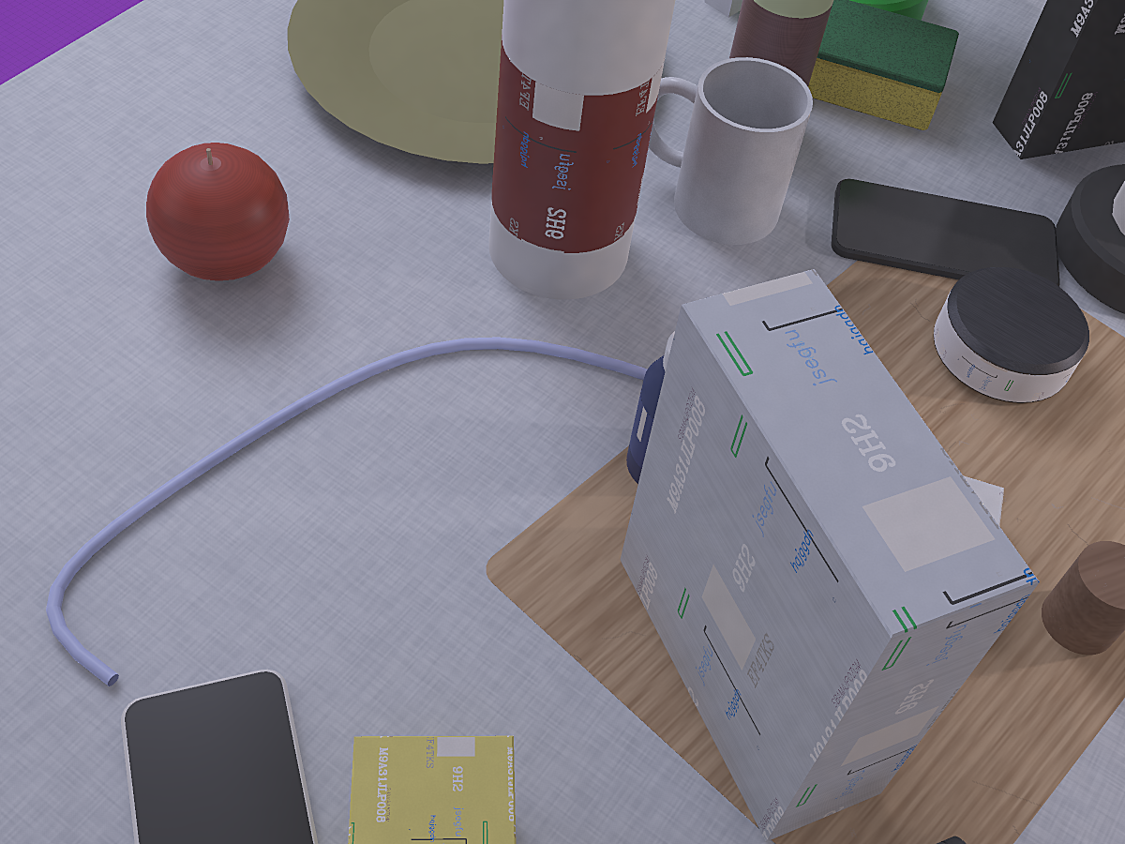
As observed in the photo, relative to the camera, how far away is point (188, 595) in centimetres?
64.9

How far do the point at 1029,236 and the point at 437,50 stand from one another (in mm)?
425

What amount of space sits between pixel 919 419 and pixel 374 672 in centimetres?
29.1

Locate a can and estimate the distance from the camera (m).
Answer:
(1011,335), 0.759 m

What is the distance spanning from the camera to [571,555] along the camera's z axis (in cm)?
68.2

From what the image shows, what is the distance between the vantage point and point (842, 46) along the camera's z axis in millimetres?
906

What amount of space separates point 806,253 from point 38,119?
0.506 m

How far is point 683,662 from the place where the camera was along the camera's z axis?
63.5 centimetres

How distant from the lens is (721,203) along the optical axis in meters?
0.808

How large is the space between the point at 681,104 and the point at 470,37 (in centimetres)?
15.9

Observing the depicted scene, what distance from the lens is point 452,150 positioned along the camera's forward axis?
2.762 ft

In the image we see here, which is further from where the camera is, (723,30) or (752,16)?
(723,30)

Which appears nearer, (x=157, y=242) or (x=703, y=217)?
(x=157, y=242)

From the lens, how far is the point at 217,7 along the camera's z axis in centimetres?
93.4

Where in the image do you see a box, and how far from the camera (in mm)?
[809, 551], 479 mm

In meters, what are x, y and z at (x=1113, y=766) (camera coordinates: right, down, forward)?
(0.270, 0.169, 0.637)

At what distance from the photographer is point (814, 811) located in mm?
590

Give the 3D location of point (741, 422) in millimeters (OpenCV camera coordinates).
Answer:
(69, 0, 504)

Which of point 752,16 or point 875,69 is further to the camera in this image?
point 875,69
